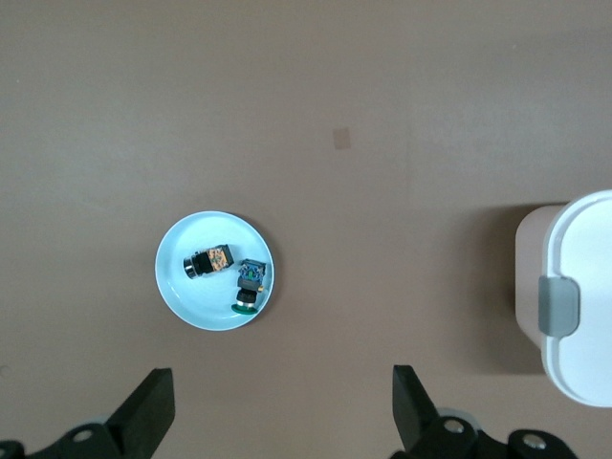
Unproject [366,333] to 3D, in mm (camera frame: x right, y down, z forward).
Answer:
(89, 154, 573)

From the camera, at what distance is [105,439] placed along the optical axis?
10.1 cm

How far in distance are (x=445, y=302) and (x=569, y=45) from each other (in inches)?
15.56

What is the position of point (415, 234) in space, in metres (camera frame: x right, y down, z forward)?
(0.158, 0.002, 0.549)

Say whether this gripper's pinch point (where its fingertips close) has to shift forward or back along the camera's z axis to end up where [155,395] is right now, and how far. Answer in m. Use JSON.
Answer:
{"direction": "back", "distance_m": 0.033}

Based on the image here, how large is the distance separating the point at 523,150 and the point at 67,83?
2.258 ft

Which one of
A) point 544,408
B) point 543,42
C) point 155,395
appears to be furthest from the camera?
point 544,408

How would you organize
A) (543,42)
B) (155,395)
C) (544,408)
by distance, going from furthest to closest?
1. (544,408)
2. (543,42)
3. (155,395)

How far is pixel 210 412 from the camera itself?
0.61 metres

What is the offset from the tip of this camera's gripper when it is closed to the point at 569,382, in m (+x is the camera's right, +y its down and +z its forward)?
(0.297, 0.102, 0.239)

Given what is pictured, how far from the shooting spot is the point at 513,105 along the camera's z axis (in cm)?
51.7

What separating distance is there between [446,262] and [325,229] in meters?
0.19

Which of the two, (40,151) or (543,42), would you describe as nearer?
(543,42)

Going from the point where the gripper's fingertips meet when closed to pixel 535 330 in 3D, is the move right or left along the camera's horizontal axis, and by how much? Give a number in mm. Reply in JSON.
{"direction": "right", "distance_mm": 279}

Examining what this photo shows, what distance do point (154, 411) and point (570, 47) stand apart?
0.64m

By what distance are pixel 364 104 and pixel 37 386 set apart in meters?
0.71

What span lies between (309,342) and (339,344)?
0.157 feet

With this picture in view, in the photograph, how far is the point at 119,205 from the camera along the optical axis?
1.912ft

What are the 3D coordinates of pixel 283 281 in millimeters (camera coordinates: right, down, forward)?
(-39, 74, 575)

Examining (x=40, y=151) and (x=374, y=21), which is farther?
(x=40, y=151)

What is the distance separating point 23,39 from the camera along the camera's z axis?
22.22 inches

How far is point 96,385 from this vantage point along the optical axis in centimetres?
62.3

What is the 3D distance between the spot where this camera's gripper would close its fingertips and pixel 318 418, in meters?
0.49

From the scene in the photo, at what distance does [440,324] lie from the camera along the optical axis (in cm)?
56.2

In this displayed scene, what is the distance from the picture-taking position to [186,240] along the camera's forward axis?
579mm

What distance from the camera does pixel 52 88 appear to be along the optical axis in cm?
56.9

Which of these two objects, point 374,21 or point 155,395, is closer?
point 155,395
